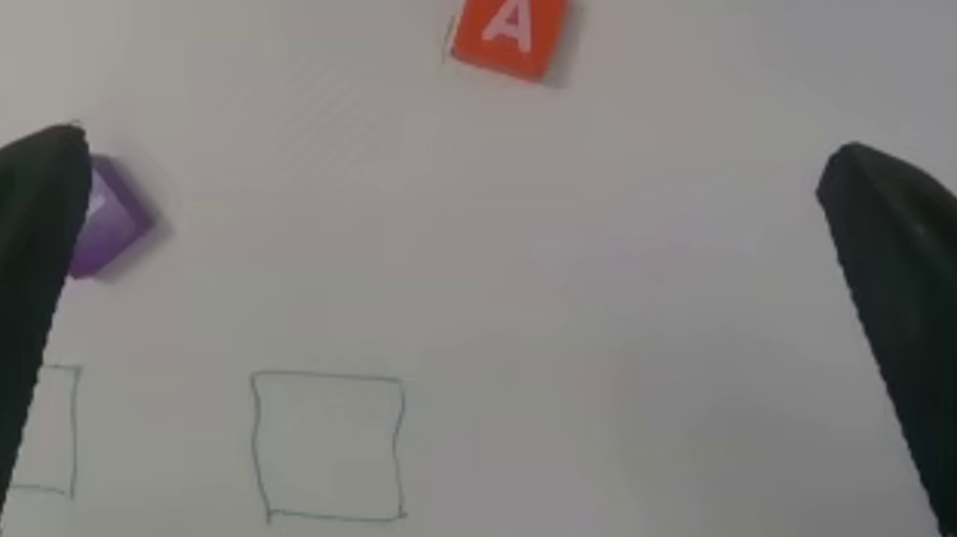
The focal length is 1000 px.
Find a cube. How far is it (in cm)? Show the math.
Location: (516, 4)
Edges: (465, 9), (559, 37)
Span in the image = sqrt((559 - 465)^2 + (37 - 9)^2) = 98 px
Actual span ≈ 3.0 cm
Depth = focal length * actual span / span in the image = 1000 * 3.0 / 98 = 30.6 cm
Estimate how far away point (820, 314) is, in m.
0.318
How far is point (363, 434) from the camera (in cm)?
32.8
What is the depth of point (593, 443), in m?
0.323
